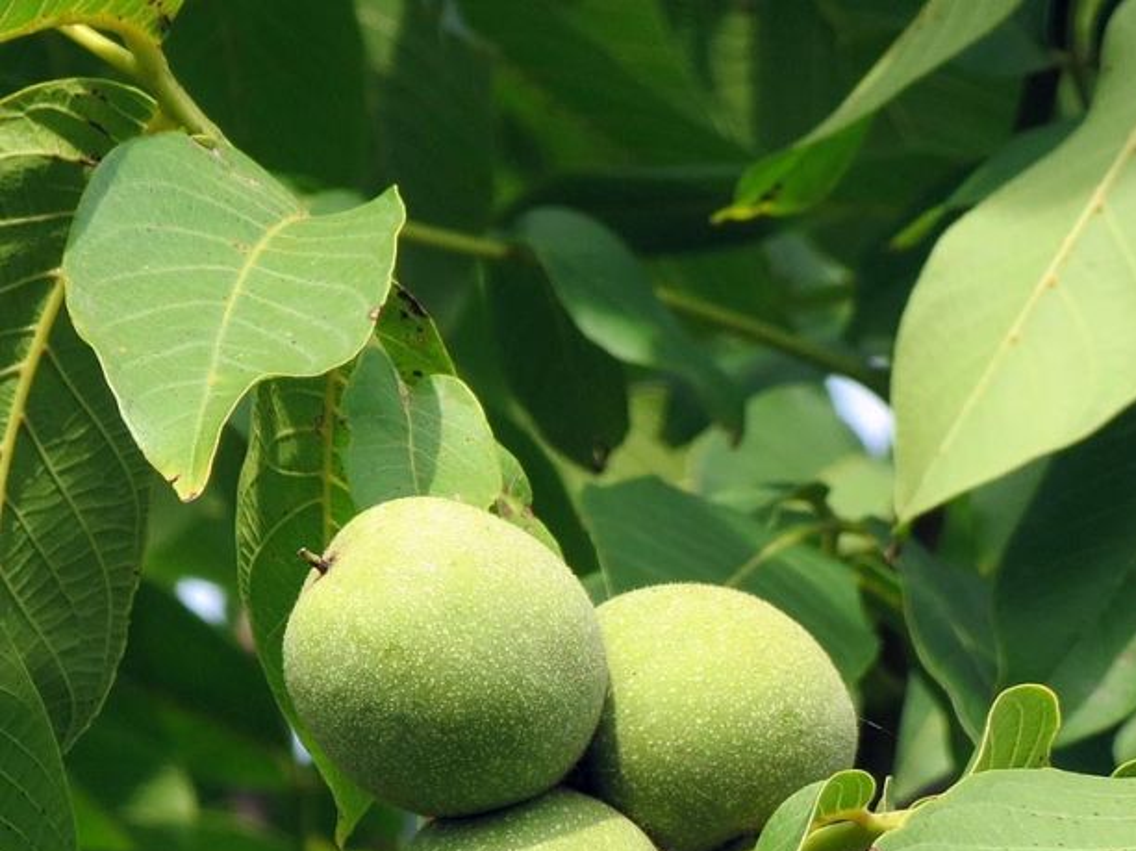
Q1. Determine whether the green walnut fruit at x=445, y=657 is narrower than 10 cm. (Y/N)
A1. Y

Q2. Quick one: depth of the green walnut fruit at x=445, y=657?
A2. Roughly 450 mm

